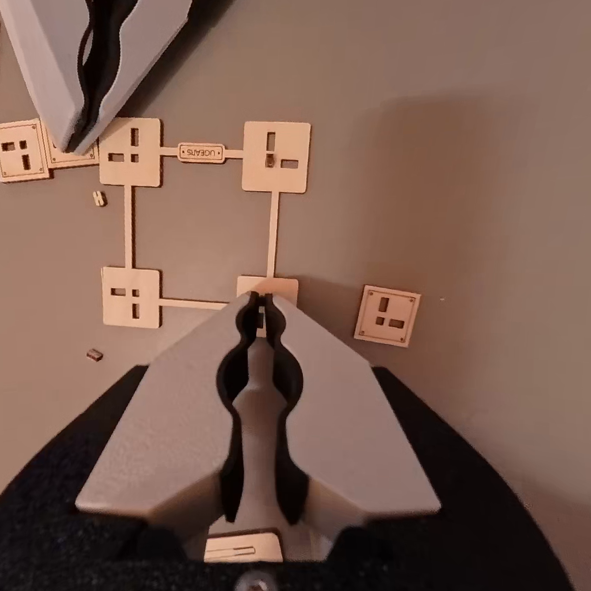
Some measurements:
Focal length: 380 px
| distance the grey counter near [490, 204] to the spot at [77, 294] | 17.5 centimetres |
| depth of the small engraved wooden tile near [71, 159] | 15.3 centimetres |
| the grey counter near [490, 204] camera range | 15.7 centimetres |
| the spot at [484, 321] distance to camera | 16.1 centimetres |
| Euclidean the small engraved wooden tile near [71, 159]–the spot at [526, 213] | 18.1 centimetres |
